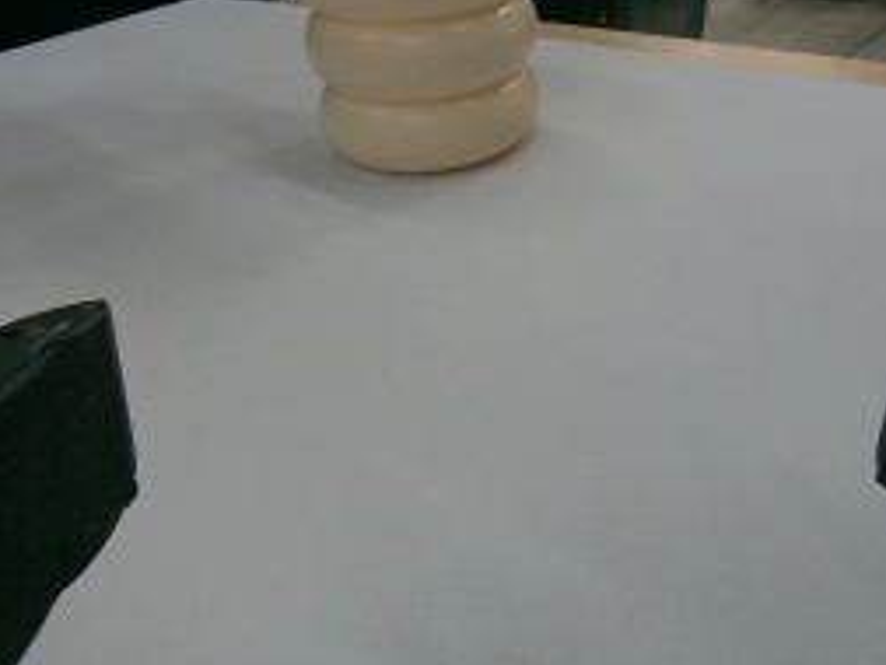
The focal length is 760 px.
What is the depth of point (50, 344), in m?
0.080
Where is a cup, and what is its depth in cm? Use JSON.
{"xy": [418, 54], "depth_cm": 30.1}
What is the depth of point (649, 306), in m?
0.241
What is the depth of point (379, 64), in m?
0.304
